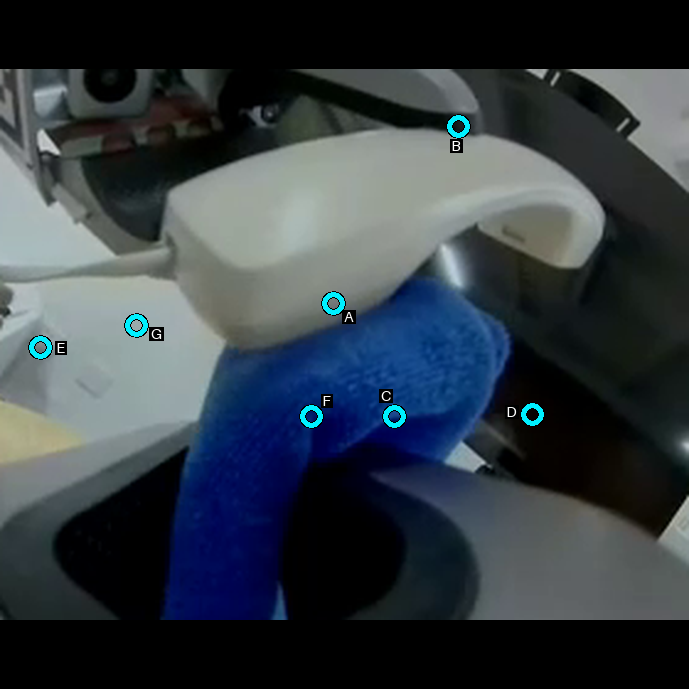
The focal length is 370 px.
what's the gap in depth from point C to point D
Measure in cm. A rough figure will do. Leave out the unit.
61

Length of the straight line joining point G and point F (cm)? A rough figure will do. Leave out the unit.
108

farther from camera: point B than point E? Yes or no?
no

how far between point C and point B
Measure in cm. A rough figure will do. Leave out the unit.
8

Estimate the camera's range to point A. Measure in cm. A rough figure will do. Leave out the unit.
7

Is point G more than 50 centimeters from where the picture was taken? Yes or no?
yes

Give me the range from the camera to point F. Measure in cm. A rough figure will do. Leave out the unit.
7

